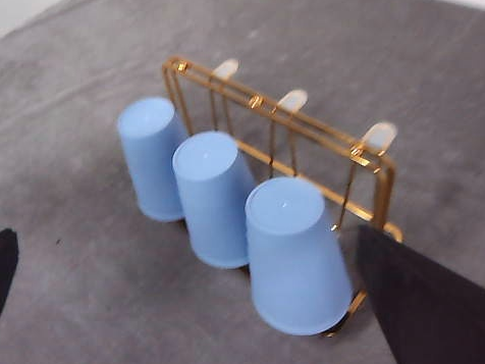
Q: How far must the arm move sideways so the gripper is aligned with the cup at [302, 291]? A rough figure will do.
A: 3 in to the right.
Q: Is the cup at [302, 291] still farther away than 2.7 in along the line the tool tip is pointing?
A: Yes.
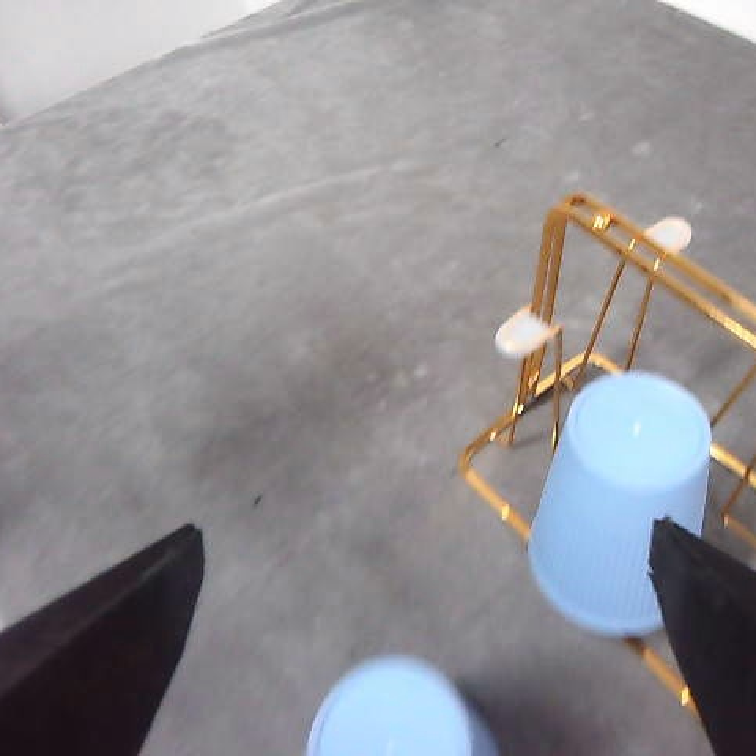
Q: How far must the arm move sideways so the gripper is aligned with the cup at [629, 465]? A rough figure will do.
A: 3 in to the right.
Q: Is the cup at [629, 465] still farther away than 2 in along the line the tool tip is pointing?
A: Yes.
